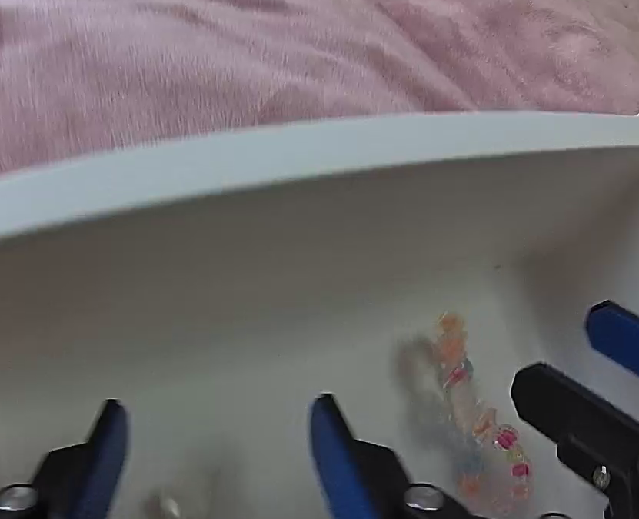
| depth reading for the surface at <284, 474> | 163 mm |
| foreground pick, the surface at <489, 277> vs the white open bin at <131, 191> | the white open bin at <131, 191> |
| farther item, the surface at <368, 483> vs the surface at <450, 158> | the surface at <450, 158> |
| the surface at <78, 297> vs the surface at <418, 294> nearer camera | the surface at <78, 297> |
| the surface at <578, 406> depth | 105 mm |
